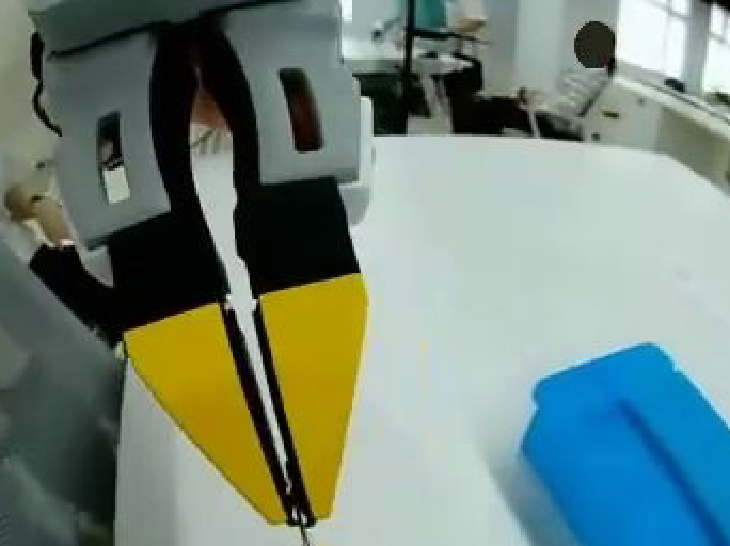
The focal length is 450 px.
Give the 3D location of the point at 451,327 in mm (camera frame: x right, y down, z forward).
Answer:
(69, 42, 351)

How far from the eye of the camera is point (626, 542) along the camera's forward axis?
16.4cm

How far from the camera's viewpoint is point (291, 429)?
0.080 m

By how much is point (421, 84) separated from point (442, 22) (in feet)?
2.085

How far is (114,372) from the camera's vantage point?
293 millimetres

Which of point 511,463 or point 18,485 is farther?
point 511,463

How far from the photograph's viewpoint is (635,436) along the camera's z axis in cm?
25.9

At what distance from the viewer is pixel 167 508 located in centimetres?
20.9

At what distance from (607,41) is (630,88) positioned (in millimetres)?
1188

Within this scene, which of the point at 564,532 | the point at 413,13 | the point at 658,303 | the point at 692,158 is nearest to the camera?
the point at 564,532

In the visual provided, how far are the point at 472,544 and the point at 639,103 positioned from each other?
343.9 centimetres

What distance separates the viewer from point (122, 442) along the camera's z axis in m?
0.242

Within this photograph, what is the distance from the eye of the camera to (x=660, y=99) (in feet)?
8.402

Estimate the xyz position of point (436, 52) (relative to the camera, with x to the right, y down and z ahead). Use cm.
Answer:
(40.0, -120.1, 221.6)

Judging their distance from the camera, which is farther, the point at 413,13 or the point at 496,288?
the point at 413,13

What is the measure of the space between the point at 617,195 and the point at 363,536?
2.154ft

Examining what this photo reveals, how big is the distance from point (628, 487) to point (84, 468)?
0.339 metres

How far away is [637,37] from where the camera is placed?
13.226 ft

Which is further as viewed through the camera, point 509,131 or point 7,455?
point 509,131

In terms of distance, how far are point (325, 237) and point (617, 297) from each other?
408 mm

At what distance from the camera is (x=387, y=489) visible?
0.231 m

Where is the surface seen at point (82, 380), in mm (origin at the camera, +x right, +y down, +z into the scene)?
(-190, 67, 254)

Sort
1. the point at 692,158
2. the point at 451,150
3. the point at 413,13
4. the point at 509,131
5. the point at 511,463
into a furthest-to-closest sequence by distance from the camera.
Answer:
the point at 692,158
the point at 509,131
the point at 413,13
the point at 451,150
the point at 511,463
